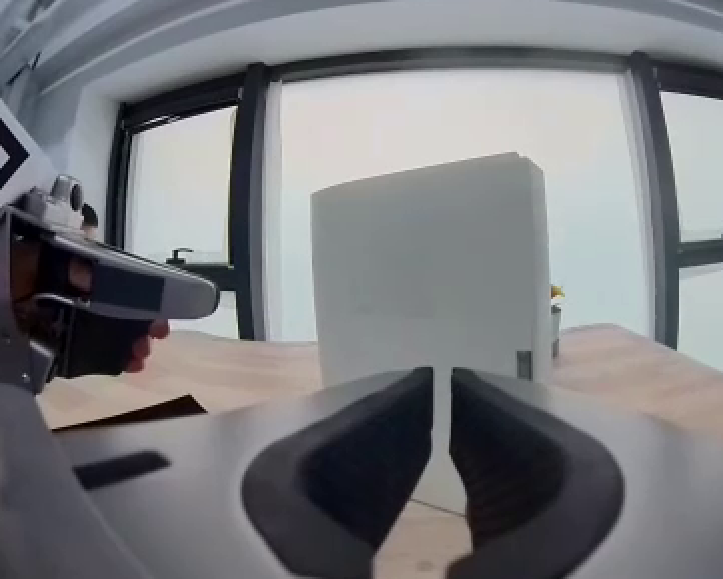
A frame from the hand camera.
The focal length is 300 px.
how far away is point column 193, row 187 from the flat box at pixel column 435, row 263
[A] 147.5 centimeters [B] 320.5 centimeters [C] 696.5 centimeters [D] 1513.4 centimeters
[A] 147.5 centimeters

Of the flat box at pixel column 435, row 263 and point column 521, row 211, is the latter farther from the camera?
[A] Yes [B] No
[B] No

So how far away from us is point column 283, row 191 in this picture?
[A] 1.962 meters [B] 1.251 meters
[B] 1.251 meters

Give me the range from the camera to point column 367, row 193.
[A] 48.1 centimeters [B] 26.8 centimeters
[B] 26.8 centimeters

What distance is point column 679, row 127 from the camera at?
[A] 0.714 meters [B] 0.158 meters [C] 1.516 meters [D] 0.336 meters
[A] 0.714 meters

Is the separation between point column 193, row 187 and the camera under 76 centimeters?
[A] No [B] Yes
[A] No

